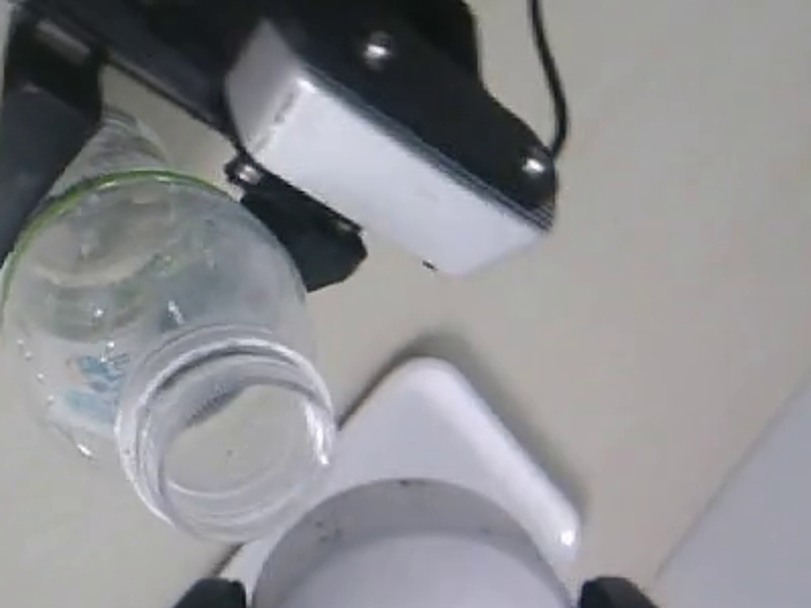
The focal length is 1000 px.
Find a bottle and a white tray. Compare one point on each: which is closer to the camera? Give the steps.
Bottle: pixel (155, 328), depth ≈ 20.0 cm
White tray: pixel (421, 426), depth ≈ 50.6 cm
Depths: 20.0 < 50.6
Closer: bottle
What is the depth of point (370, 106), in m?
0.185
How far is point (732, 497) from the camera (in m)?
0.660
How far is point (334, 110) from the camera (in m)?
0.183
